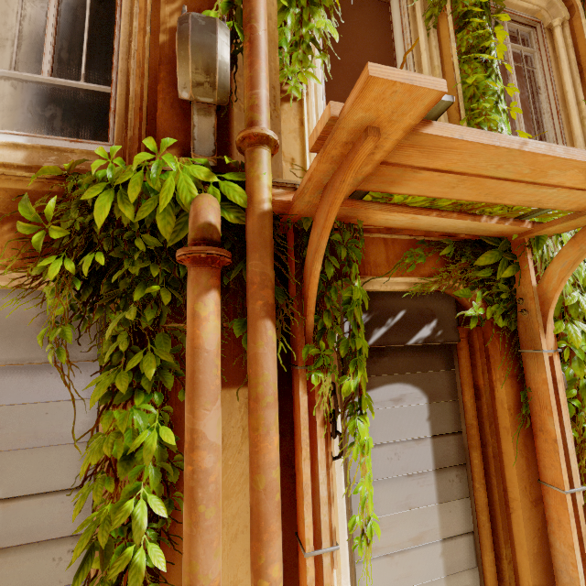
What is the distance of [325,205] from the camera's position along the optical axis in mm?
1566

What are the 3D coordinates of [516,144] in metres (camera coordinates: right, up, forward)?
(1.05, 0.70, 1.37)

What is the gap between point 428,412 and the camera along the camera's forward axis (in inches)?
104

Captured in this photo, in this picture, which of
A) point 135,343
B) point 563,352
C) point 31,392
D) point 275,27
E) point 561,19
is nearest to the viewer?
point 135,343

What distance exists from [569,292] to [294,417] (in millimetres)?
2705

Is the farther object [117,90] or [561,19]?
[561,19]

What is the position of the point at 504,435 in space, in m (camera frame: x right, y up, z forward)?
(1.85, -1.24, 2.56)

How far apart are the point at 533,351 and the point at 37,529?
3856 millimetres

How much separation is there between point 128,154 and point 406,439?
323cm

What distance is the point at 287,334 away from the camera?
2166mm

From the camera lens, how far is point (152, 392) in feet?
5.50

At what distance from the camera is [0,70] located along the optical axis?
7.70ft

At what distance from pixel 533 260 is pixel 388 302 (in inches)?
53.9

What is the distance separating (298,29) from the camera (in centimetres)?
243

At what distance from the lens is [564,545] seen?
231 centimetres

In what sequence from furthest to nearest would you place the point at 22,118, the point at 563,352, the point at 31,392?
the point at 563,352, the point at 22,118, the point at 31,392

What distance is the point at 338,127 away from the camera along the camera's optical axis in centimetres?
114

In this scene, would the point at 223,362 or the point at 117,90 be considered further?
the point at 117,90

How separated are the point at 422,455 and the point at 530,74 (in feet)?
17.5

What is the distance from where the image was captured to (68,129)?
2.45 meters

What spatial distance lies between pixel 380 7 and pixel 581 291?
4.83 meters

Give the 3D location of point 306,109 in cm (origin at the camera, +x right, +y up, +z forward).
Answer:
(12, 160, 255)
